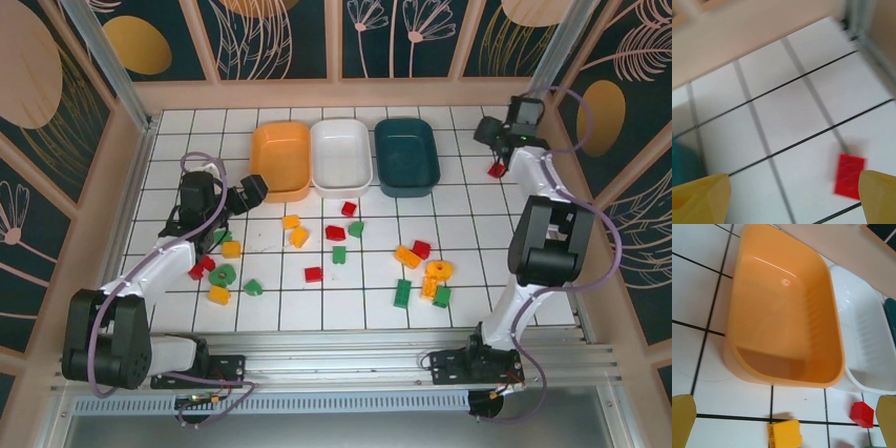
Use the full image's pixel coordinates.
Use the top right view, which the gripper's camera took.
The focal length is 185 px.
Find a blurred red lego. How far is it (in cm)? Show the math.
Position in the image: (849, 174)
Opposite edges: (845, 196), (852, 155)
Span in the image = √((852 - 845)² + (196 - 155)²) = 42 px
True span ≈ 4.8 cm
Depth = focal length · true span / span in the image = 185 · 4.8 / 42 = 21.1 cm
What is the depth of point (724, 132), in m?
0.29
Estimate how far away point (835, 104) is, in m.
0.27
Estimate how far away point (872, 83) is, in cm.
27.5
